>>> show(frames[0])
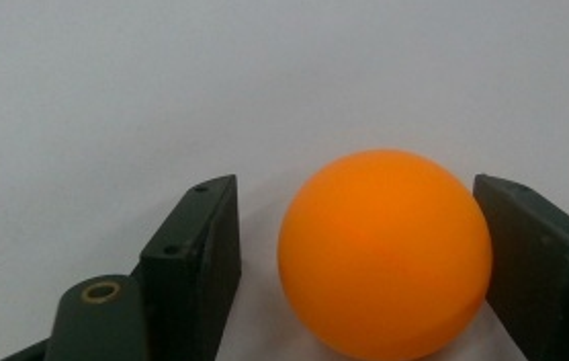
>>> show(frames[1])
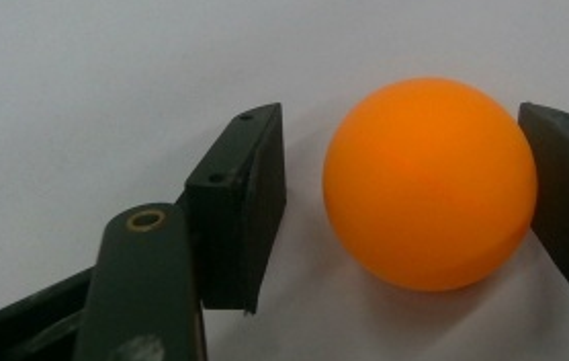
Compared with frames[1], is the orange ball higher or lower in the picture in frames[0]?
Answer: lower
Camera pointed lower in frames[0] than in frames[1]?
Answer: no
